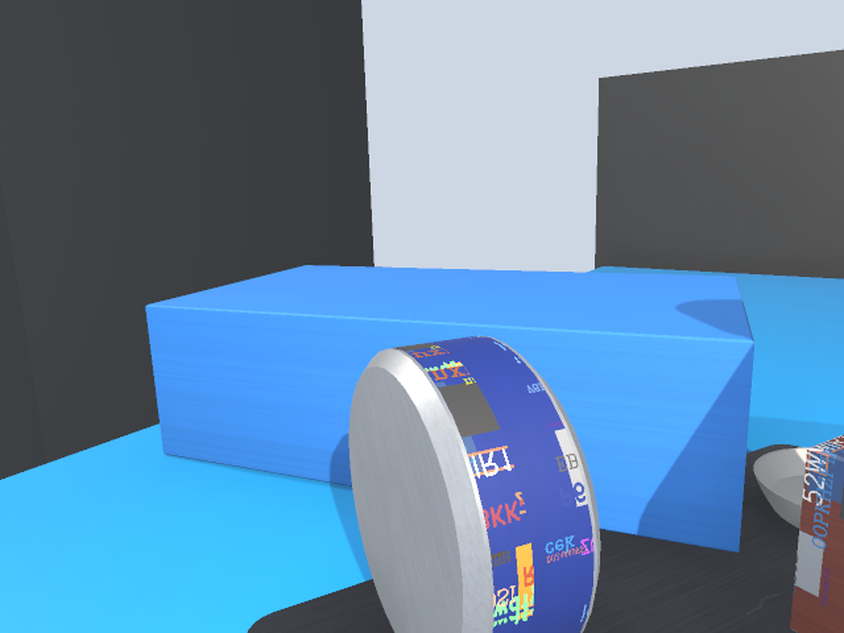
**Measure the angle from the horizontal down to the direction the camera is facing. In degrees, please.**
12 degrees.

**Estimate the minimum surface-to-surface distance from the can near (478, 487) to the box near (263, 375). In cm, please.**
3.2 cm.

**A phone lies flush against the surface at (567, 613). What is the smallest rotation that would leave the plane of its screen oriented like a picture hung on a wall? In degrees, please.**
12 degrees.

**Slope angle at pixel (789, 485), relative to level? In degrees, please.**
0 degrees.

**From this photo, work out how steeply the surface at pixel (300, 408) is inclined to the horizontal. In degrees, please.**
90 degrees.

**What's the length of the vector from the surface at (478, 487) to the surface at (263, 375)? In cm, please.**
16.9 cm.

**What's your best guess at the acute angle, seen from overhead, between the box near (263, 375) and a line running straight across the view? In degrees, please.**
23 degrees.

